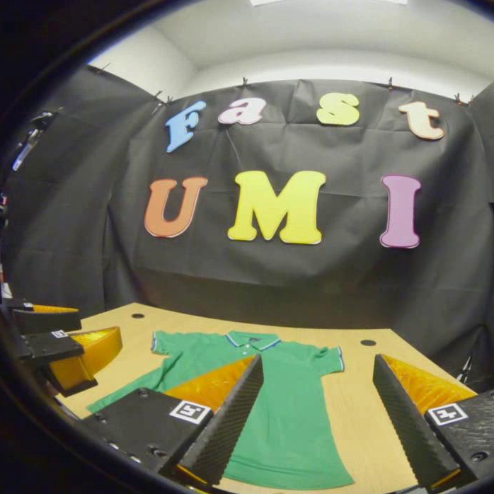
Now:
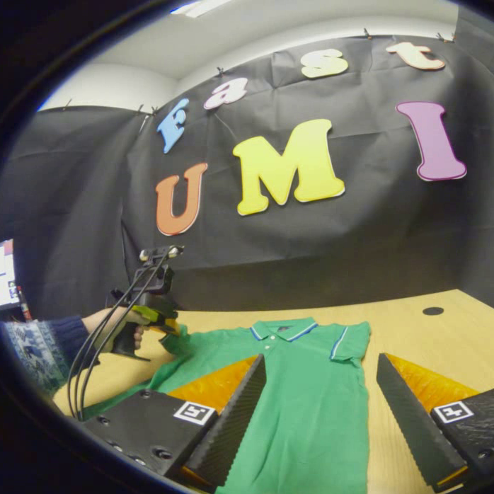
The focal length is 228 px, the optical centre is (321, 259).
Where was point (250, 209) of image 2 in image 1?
[239, 236]
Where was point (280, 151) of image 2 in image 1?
[276, 192]
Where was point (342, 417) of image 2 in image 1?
[307, 404]
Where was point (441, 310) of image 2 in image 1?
[374, 343]
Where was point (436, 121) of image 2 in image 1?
[409, 196]
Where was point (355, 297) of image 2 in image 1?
[307, 323]
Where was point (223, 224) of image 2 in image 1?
[212, 241]
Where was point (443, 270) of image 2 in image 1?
[380, 312]
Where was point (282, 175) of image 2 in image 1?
[273, 214]
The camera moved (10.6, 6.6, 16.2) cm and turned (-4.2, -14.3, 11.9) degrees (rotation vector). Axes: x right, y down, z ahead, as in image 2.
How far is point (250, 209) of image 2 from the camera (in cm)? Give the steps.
Match in image 1: (239, 236)
Lens distortion: too large to triangulate
Estimated depth: about 67.5 cm
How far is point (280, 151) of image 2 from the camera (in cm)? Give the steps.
Match in image 1: (276, 192)
Lens distortion: too large to triangulate
Estimated depth: about 65.0 cm
